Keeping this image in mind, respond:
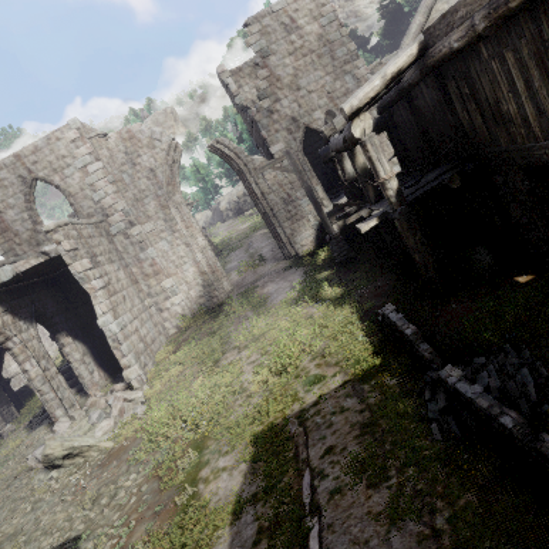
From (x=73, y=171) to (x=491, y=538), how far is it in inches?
821

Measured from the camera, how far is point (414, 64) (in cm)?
1058

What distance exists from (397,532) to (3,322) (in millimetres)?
15489

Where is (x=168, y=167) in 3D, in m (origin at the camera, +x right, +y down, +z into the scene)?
(-4.93, -5.11, 21.11)

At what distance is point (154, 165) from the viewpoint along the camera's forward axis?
21.2 m

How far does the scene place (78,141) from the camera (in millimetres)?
20574

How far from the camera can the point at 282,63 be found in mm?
20845

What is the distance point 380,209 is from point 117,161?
47.5ft

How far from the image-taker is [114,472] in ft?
39.1

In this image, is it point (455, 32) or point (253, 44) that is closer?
point (455, 32)

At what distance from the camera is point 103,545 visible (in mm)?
9240

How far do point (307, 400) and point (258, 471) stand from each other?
5.97 feet

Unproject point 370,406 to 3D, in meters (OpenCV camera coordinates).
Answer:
(1.73, 2.30, 8.33)

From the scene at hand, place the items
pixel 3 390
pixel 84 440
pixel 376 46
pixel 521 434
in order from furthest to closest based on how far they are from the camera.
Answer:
pixel 376 46 → pixel 3 390 → pixel 84 440 → pixel 521 434

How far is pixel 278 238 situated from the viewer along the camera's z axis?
72.1 ft

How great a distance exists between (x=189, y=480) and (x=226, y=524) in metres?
2.20

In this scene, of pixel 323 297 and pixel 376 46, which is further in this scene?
pixel 376 46

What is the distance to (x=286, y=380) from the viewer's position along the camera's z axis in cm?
1099

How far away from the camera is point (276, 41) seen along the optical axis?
20.7 meters

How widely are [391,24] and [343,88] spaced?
39.3 meters

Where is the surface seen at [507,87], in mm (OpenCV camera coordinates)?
(4180, -3375, 7719)

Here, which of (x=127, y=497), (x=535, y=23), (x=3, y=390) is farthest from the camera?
(x=3, y=390)

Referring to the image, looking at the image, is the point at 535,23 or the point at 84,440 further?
the point at 84,440
